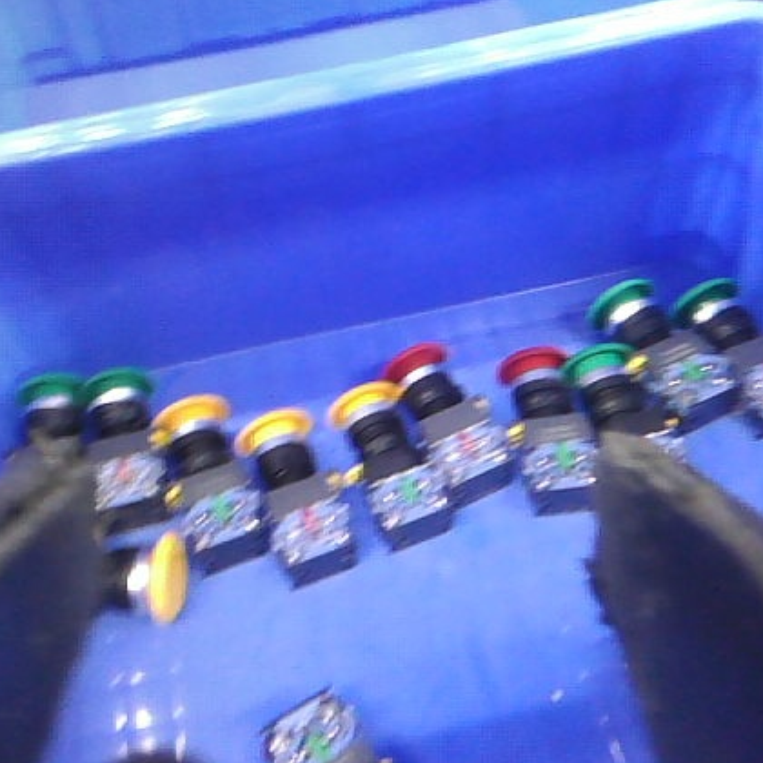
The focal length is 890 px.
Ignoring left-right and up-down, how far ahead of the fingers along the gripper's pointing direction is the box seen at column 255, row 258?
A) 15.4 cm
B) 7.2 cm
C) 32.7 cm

C

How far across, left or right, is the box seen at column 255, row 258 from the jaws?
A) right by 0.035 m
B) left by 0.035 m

B

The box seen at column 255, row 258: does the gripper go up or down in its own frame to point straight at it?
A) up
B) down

B

